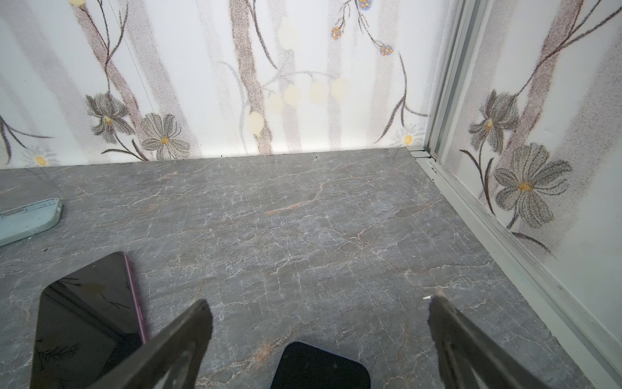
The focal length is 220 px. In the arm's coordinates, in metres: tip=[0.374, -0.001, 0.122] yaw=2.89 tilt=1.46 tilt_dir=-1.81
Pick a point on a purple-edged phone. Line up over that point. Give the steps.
Purple-edged phone: pixel (89, 320)
Spot straight below the gripper: below the picture
Gap right in the picture ≈ -0.214 m
Gap up in the picture ≈ 0.056 m
Picture right, in the arm's axes = (cos(yaw), sin(yaw)) = (cos(2.89), sin(2.89)) = (-0.969, 0.249)
Picture up, in the arm's axes = (-sin(yaw), cos(yaw)) = (-0.249, -0.969)
Move = gap right · picture right + gap up · picture up = -0.214 · (-0.969, 0.249) + 0.056 · (-0.249, -0.969) = (0.193, -0.108) m
Target = tip + move = (0.374, -0.001) + (0.193, -0.108) = (0.567, -0.109) m
Distance to move = √(0.193² + (-0.108)²) = 0.221 m
Lined up to begin with (within 0.02 m)? 0.221 ≥ 0.02, so no
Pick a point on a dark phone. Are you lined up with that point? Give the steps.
Dark phone: pixel (309, 368)
Spot straight below the gripper: below the picture
Gap right in the picture ≈ -0.012 m
Gap up in the picture ≈ 0.019 m
Picture right, in the arm's axes = (cos(yaw), sin(yaw)) = (cos(2.89), sin(2.89)) = (-0.969, 0.249)
Picture up, in the arm's axes = (-sin(yaw), cos(yaw)) = (-0.249, -0.969)
Move = gap right · picture right + gap up · picture up = -0.012 · (-0.969, 0.249) + 0.019 · (-0.249, -0.969) = (0.007, -0.021) m
Target = tip + move = (0.374, -0.001) + (0.007, -0.021) = (0.381, -0.022) m
Distance to move = √(0.007² + (-0.021)²) = 0.022 m
Lined up (within 0.02 m)? 0.022 ≥ 0.02, so no
